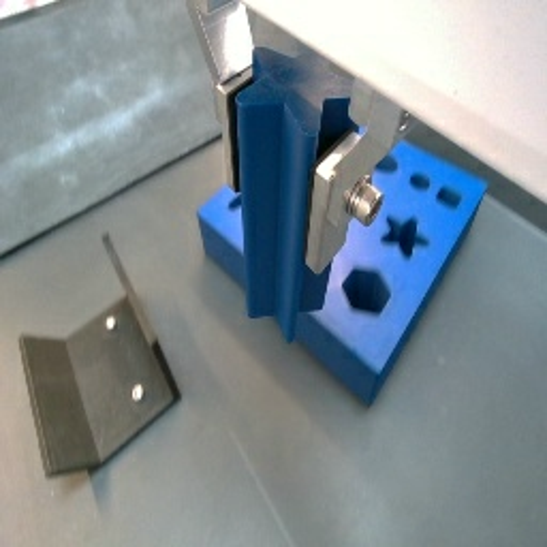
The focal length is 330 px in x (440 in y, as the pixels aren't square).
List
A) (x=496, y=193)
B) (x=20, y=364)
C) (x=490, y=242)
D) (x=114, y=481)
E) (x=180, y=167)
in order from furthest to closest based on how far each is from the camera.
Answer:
(x=180, y=167) → (x=496, y=193) → (x=490, y=242) → (x=20, y=364) → (x=114, y=481)

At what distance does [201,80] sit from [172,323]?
0.317m

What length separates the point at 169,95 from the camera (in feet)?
1.653

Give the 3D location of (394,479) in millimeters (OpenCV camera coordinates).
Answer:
(102, 124, 265)

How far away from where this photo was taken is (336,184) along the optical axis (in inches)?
4.12

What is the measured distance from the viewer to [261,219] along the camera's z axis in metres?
0.138

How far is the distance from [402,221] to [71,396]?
346 mm

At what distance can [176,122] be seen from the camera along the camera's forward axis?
506 mm

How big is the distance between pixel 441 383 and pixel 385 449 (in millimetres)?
75

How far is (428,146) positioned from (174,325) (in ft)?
1.283

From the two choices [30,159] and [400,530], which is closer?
[400,530]

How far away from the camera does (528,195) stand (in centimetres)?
38.8

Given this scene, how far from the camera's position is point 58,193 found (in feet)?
1.457

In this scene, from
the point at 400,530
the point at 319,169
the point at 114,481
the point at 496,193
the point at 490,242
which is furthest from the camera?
the point at 496,193

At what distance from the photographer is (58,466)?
255mm

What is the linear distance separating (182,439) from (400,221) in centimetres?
26.4

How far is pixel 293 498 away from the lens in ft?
0.864

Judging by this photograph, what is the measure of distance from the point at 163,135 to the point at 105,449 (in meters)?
0.344

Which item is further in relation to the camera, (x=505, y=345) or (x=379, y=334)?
(x=505, y=345)

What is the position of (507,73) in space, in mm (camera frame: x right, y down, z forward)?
(39, -24, 54)

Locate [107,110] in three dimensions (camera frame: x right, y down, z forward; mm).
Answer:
(-227, -174, 471)

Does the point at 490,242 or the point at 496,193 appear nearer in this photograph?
the point at 490,242

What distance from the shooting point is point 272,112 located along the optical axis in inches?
4.45
